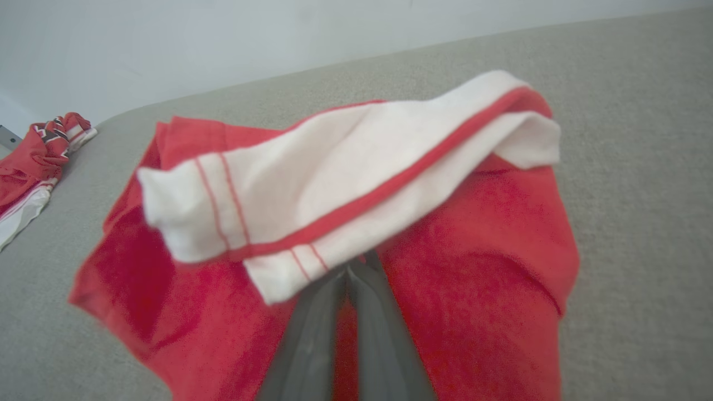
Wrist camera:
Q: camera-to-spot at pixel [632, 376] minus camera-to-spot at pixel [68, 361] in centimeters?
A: -7.2 centimetres
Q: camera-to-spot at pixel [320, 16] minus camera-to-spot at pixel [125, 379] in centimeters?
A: 25.5 centimetres
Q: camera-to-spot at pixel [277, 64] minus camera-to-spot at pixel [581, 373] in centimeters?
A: 38.0 centimetres
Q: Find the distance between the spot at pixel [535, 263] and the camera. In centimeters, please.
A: 9.8 centimetres
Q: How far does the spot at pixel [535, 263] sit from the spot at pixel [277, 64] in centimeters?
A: 50.9 centimetres
